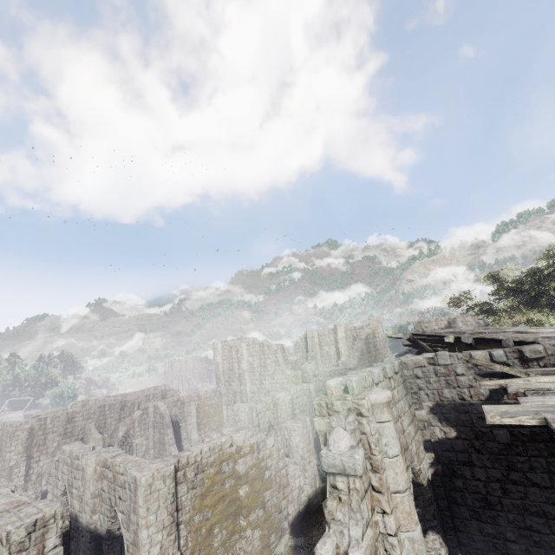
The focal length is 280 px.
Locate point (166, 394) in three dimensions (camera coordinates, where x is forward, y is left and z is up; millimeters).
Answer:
(35594, 14182, -14960)

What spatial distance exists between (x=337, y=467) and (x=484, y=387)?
4.57m

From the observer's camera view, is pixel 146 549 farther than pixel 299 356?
No

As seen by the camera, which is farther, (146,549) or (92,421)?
(92,421)

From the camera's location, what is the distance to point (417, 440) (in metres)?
9.55

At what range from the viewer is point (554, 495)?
826 cm

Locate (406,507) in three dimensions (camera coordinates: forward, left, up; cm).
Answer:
(568, -264, -472)

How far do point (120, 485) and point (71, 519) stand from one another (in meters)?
6.62

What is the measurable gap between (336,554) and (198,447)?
9.83 m

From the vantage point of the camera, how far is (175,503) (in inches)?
432

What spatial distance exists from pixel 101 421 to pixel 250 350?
1717 cm

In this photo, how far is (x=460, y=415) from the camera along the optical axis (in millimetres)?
9805

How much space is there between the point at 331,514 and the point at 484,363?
5953 millimetres

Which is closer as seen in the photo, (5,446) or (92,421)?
(5,446)

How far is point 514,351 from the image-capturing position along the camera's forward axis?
9227 mm

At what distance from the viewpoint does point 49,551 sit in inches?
312

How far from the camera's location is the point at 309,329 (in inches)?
1563

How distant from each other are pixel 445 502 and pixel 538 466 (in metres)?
3.12

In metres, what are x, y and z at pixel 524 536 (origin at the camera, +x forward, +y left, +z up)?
(8.55, -7.60, -7.97)

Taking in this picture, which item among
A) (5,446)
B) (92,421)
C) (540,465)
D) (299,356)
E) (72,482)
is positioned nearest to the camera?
(540,465)

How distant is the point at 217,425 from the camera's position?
35.3 meters

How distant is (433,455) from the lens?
32.3 ft

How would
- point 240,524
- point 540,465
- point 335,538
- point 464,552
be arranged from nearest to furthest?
point 335,538 → point 540,465 → point 464,552 → point 240,524
